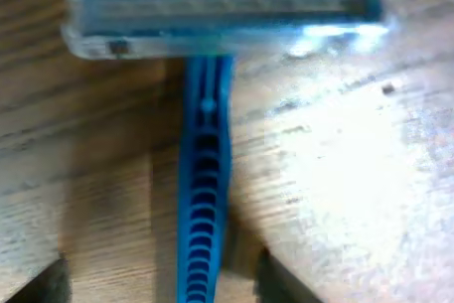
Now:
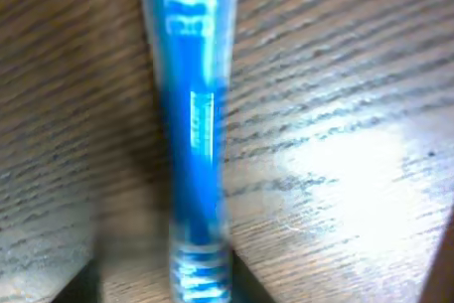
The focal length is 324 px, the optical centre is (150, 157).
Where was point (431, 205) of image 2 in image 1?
out of view
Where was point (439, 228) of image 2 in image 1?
out of view
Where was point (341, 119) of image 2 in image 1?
out of view
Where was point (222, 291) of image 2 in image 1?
moved
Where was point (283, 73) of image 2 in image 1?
out of view
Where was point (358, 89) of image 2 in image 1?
out of view
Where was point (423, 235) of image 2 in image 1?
out of view
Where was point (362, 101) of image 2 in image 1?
out of view
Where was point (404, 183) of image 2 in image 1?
out of view
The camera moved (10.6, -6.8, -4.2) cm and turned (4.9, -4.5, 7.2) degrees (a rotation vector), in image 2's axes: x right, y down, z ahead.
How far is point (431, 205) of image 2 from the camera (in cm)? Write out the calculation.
Match in image 1: out of view, so can't triangulate
Estimated depth: about 8.5 cm
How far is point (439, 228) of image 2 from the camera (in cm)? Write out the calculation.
Match in image 1: out of view, so can't triangulate
Estimated depth: about 8.9 cm
